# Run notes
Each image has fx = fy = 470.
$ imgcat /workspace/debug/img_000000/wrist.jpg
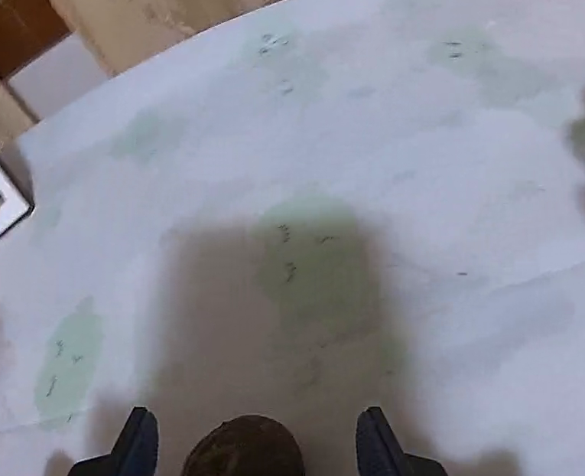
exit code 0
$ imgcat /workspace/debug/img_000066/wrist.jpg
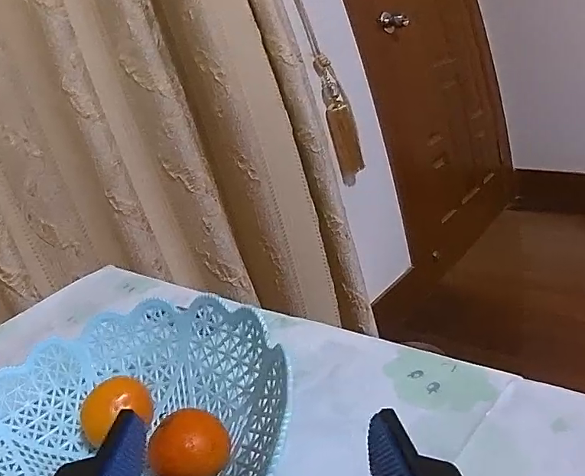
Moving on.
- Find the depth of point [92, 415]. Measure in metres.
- 0.222 metres
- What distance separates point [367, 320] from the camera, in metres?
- 1.115 metres
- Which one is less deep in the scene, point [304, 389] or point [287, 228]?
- point [304, 389]
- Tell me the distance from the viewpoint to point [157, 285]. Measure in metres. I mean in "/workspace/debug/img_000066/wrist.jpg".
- 0.455 metres
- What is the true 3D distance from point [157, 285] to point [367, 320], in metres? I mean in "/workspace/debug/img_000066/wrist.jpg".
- 0.747 metres
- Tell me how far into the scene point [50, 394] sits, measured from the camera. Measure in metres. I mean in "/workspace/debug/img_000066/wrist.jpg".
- 0.255 metres
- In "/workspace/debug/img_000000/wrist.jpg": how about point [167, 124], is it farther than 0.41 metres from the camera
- no
